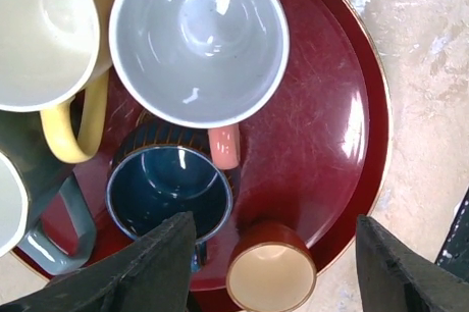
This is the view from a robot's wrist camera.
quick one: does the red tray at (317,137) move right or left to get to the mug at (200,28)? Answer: left
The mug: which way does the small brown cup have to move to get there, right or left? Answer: left
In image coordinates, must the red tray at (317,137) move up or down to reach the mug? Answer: up
